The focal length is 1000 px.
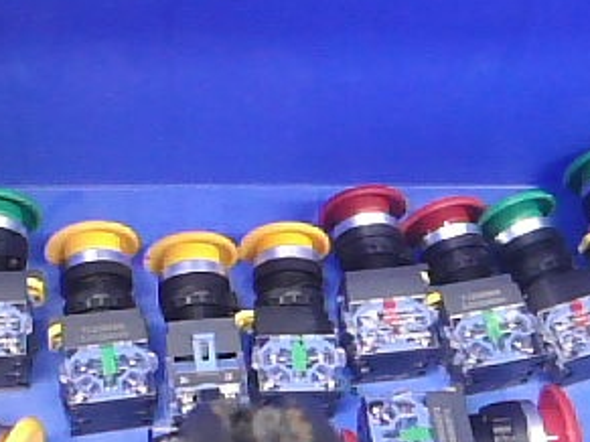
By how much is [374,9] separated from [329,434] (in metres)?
0.294

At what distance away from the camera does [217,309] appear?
14.98 inches

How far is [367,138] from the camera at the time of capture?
0.433 meters

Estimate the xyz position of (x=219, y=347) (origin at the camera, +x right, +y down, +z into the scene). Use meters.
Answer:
(-0.028, 0.047, 0.369)

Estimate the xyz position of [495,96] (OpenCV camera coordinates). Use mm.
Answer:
(83, -52, 420)

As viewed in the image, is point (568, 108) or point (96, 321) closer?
point (96, 321)

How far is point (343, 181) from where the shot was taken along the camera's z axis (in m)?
0.455

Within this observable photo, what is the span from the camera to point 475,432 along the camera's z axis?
0.372 meters

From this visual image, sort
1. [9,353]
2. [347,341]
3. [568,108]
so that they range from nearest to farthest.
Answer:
[9,353]
[347,341]
[568,108]

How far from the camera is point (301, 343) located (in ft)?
1.253

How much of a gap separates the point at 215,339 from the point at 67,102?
11.5cm

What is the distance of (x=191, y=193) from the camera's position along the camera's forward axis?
446 mm

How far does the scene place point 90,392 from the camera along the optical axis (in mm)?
360

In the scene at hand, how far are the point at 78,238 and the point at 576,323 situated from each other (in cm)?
19.9

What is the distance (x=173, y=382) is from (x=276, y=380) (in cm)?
3.9

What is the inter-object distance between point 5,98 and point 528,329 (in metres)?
0.226

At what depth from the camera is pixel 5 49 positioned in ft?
1.230

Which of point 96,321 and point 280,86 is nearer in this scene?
point 96,321

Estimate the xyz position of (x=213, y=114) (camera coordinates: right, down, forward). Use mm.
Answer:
(-34, -44, 413)

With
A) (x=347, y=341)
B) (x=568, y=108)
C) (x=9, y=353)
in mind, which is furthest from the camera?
(x=568, y=108)

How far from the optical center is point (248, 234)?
43.6cm

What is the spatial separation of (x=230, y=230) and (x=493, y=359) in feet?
0.412
